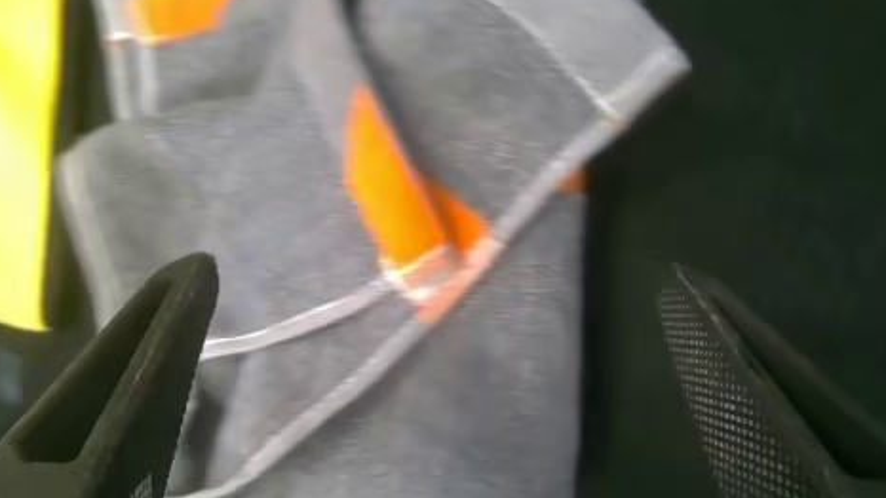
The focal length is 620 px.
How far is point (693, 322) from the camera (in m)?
0.111
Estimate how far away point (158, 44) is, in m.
0.229
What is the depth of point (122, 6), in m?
0.233
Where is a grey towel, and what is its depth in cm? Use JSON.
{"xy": [377, 206], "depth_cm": 17.4}
